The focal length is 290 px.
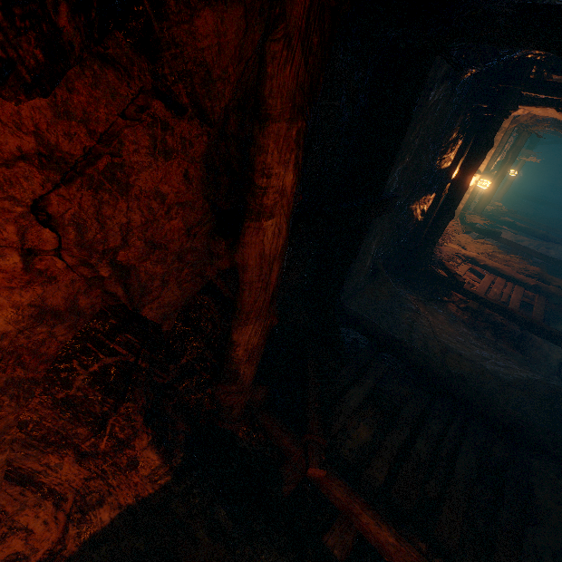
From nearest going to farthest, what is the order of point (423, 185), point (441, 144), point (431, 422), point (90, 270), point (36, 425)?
1. point (90, 270)
2. point (36, 425)
3. point (431, 422)
4. point (441, 144)
5. point (423, 185)

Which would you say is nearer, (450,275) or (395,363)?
(395,363)

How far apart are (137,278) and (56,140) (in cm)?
108

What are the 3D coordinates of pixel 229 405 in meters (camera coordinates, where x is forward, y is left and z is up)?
(3.07, 0.54, -1.33)

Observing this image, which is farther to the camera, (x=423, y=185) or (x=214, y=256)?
(x=423, y=185)

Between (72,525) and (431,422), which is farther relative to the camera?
(431,422)

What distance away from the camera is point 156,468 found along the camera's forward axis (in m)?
2.61

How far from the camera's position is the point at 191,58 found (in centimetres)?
170

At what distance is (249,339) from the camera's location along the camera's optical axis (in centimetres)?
251

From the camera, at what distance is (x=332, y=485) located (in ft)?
9.53

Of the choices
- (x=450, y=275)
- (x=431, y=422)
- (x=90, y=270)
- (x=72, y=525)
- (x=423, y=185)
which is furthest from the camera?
(x=450, y=275)

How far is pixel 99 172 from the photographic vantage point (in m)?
1.78

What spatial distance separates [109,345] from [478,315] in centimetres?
814

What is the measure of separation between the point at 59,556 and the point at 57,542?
98mm

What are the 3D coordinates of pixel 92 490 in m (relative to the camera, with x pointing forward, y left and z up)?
(2.59, 1.69, -1.88)

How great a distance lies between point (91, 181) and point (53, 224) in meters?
0.34

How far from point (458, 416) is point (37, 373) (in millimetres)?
4984

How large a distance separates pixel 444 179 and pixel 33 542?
350 inches

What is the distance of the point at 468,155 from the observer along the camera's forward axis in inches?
239

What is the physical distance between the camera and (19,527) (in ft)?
7.85

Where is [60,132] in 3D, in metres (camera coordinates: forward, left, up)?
(1.56, 1.16, 0.78)

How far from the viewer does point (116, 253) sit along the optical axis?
2.15m

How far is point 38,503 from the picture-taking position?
246 cm
